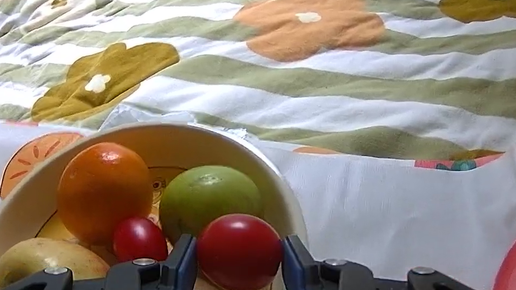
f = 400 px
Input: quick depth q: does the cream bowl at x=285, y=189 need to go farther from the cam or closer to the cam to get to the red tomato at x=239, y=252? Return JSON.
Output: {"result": "closer"}
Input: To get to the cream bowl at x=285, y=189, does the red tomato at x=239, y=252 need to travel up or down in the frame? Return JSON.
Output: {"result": "up"}
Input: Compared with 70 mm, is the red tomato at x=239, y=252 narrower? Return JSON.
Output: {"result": true}
